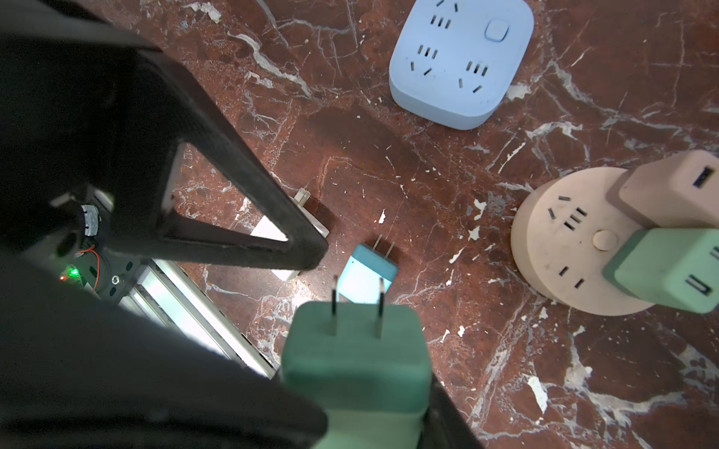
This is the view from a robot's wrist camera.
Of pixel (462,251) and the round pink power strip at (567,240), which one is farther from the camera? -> Pixel (462,251)
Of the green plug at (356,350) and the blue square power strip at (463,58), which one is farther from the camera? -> The blue square power strip
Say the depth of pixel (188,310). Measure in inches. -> Roughly 11 in
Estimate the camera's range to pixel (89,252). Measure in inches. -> Roughly 12 in
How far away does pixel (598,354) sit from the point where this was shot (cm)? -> Roughly 20 cm
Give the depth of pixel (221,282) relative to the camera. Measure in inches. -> Roughly 11 in
